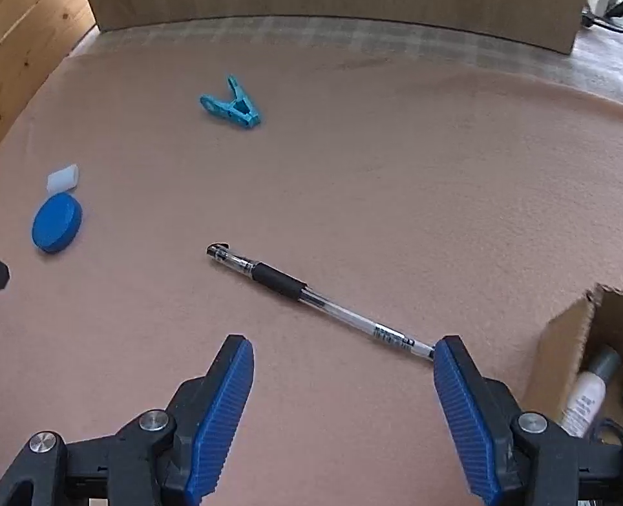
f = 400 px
- How far away from the viewer does the small bottle seen at (586, 397) sit? A rough figure will do.
- 0.14 m.
- Out of the spot at (209, 7) and the spot at (553, 334), which is closer in?
- The spot at (553, 334).
- How far into the scene is the spot at (80, 377), counting from the camera? A rough figure will do.
- 0.23 m.
- Depth estimate for the spot at (302, 499), please. A rough figure will do.
- 0.18 m.
